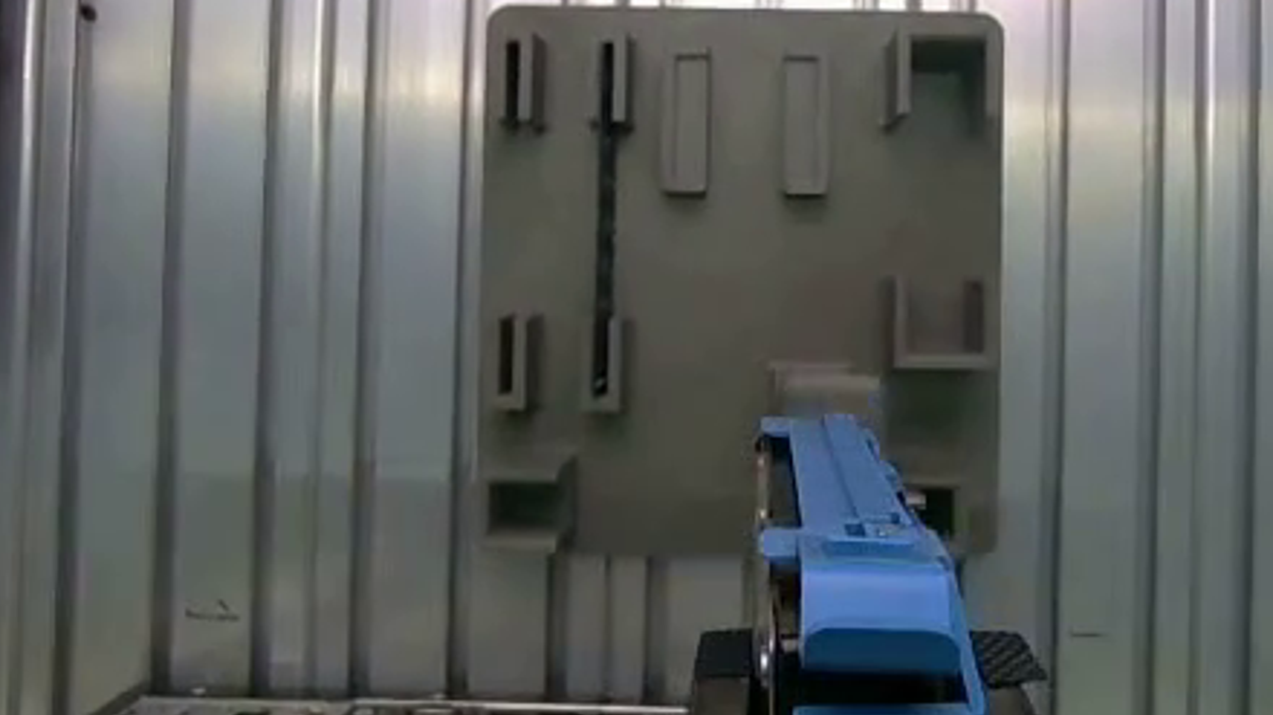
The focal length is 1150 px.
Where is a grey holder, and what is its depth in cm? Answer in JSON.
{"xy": [744, 201], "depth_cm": 45.8}
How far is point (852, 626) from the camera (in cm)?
12.5
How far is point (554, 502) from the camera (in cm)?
43.2
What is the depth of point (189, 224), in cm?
46.7
